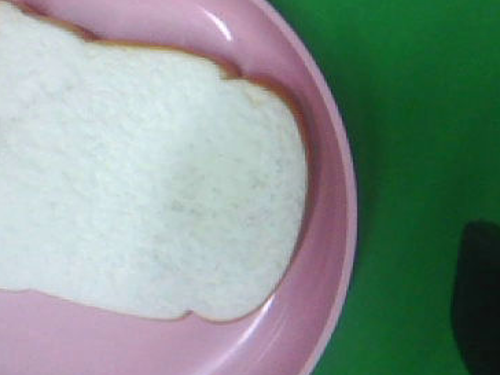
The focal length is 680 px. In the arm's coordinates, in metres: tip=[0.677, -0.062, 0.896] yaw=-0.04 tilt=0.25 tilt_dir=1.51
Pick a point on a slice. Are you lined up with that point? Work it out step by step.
Slice: at (132, 179)
Where the gripper would land: (183, 151)
Error right in the image ≈ -0.018 m
Error up in the image ≈ -0.011 m
Image right, in the arm's axes = (cos(yaw), sin(yaw)) = (cos(-0.04), sin(-0.04)) = (0.999, -0.040)
Image up, in the arm's axes = (-sin(yaw), cos(yaw)) = (0.040, 0.999)
Move = error right × image right + error up × image up = -0.018 × (0.999, -0.040) + (-0.011) × (0.040, 0.999) = (-0.018, -0.010) m
New position = tip + move = (0.677, -0.062) + (-0.018, -0.010) = (0.659, -0.072) m
Distance to move = √((-0.018)² + (-0.010)²) = 0.021 m
Lined up (within 0.02 m)? 0.021 ≥ 0.02, so no
